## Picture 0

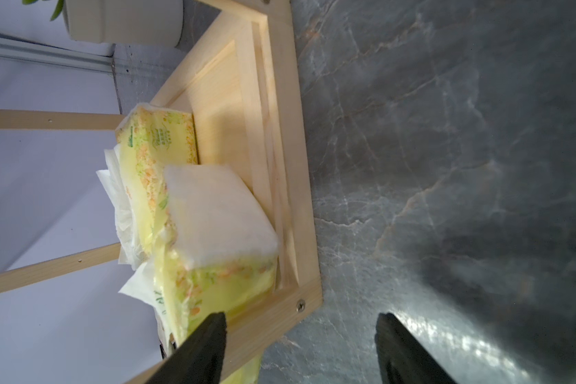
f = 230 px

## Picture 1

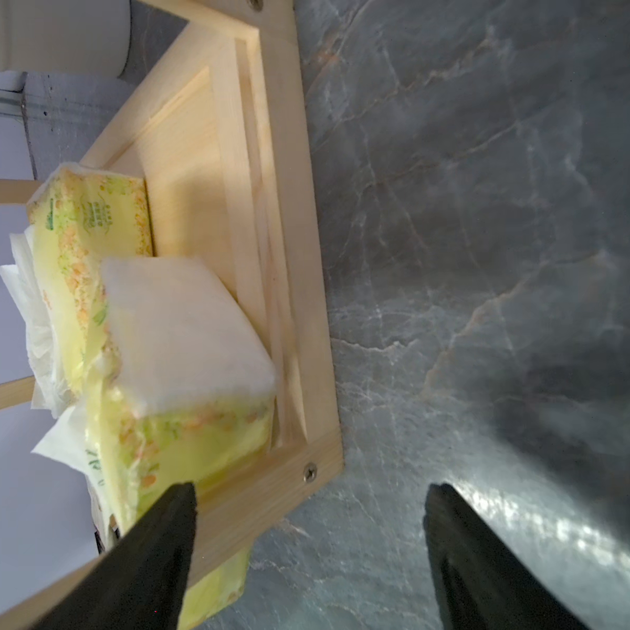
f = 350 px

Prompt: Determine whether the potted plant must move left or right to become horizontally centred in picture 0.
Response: right

